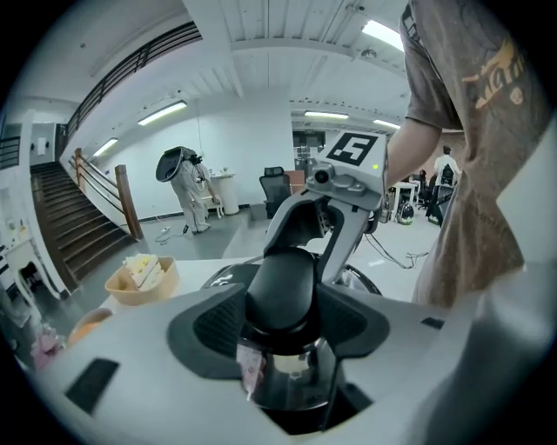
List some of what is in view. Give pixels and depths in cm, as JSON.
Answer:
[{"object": "black handle", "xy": [279, 300], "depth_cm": 9.4}]

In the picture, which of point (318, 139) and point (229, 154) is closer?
point (229, 154)

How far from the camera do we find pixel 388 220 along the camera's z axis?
7.010ft

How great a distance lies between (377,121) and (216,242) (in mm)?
4988

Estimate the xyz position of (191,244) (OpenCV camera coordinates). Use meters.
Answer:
(-1.071, 0.289, 1.429)

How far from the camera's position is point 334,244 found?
118 mm

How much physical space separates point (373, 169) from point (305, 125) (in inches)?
194.72

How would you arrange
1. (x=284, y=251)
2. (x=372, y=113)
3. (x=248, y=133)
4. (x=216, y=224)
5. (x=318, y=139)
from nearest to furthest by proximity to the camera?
(x=284, y=251) < (x=216, y=224) < (x=248, y=133) < (x=372, y=113) < (x=318, y=139)

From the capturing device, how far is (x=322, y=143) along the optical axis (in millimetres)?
4812

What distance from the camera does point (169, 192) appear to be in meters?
2.58

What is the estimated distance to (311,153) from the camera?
4947mm

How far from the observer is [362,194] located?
0.434 ft

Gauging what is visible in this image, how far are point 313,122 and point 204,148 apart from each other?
3485mm

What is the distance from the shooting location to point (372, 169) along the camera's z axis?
11.5cm

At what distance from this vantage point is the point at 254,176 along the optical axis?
2.70 metres

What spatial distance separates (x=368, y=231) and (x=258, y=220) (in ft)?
8.74

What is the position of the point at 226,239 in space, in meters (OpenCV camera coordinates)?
(-0.630, 0.221, 1.512)

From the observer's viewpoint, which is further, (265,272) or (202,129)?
(202,129)
